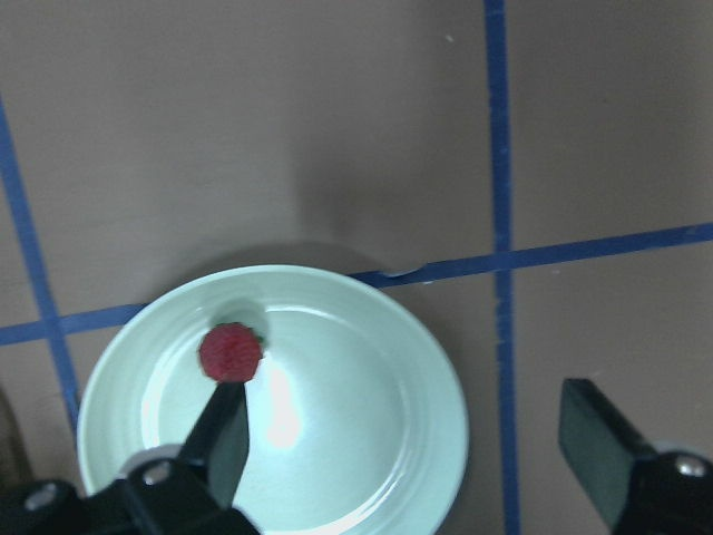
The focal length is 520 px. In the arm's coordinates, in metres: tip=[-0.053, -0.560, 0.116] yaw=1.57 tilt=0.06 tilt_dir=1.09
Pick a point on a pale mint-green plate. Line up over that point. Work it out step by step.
Pale mint-green plate: at (358, 407)
Going straight down, the gripper lands at: (383, 302)
Error right in the image ~ -0.013 m
Error up in the image ~ -0.066 m
Image right, in the arm's axes = (cos(yaw), sin(yaw)) = (cos(1.57), sin(1.57)) = (0.001, 1.000)
Image up, in the arm's axes = (-sin(yaw), cos(yaw)) = (-1.000, 0.001)
Move = error right * image right + error up * image up = -0.013 * (0.001, 1.000) + (-0.066) * (-1.000, 0.001) = (0.066, -0.013) m
New position = tip + move = (-0.053, -0.560) + (0.066, -0.013) = (0.013, -0.573) m
Length of the move = sqrt(0.066**2 + (-0.013)**2) = 0.067 m
Lined up to begin with (within 0.02 m)? 0.067 >= 0.02, so no
